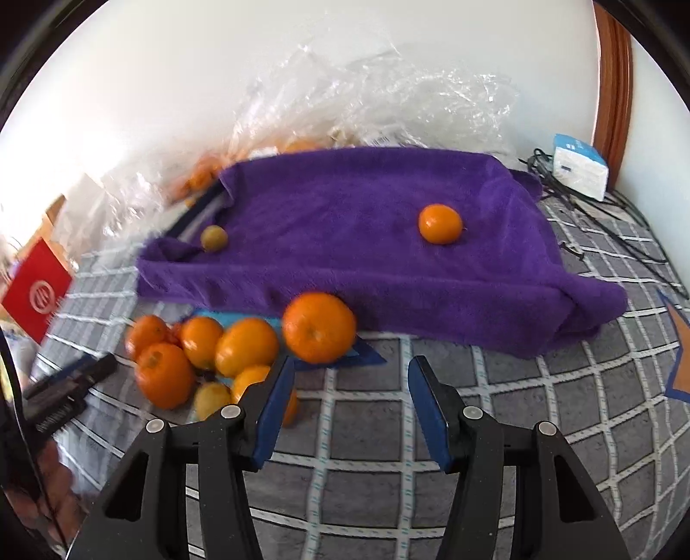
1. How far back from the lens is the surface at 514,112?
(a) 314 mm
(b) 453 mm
(a) 314 mm
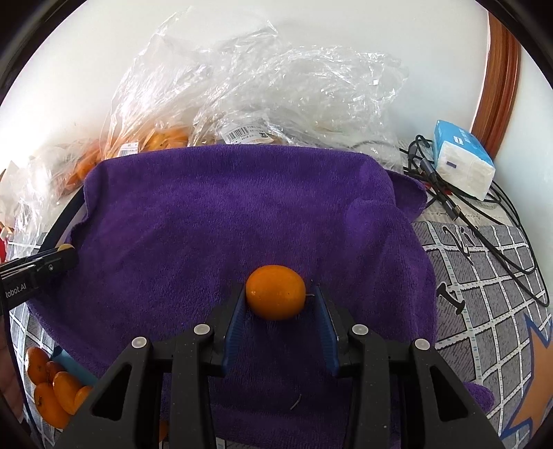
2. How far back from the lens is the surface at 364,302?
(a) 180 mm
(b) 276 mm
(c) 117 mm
(c) 117 mm
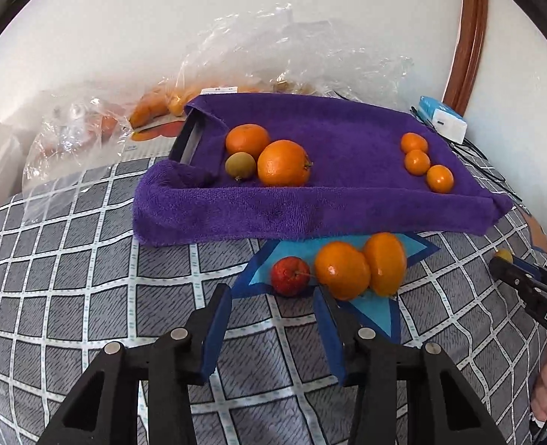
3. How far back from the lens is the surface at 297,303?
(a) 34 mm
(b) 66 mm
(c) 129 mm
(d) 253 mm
(c) 129 mm
